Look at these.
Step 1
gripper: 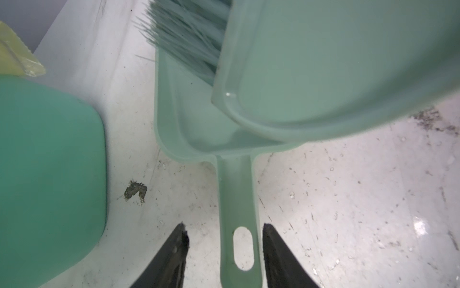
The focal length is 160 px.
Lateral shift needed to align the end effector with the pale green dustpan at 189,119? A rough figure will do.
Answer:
It's 34 millimeters left.
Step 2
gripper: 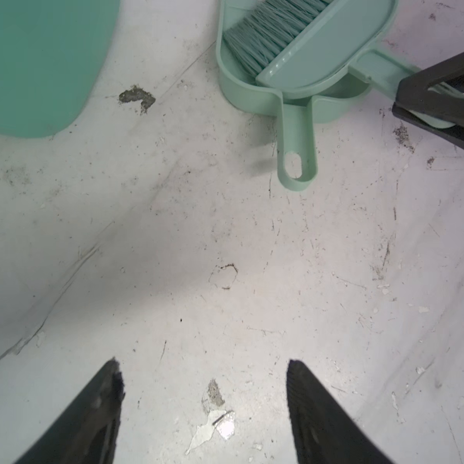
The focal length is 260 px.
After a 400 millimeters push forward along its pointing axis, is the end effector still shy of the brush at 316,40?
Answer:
No.
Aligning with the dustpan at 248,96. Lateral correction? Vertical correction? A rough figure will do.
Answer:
38 millimeters right and 82 millimeters up.
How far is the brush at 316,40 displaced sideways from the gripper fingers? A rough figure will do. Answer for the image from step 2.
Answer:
About 93 millimeters right.
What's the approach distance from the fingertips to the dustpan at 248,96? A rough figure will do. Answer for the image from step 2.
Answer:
The dustpan at 248,96 is 186 millimeters ahead.
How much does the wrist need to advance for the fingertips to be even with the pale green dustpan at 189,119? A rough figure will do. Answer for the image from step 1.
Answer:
92 millimeters in the pointing direction.
